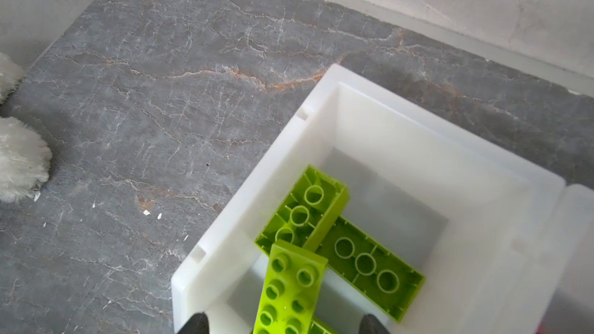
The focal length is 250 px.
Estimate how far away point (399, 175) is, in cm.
17.3
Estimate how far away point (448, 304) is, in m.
0.112
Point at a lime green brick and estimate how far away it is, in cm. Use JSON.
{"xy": [364, 262], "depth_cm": 16.1}
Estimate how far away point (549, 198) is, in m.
0.104
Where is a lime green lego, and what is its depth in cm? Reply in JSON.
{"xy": [295, 267], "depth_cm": 13.8}
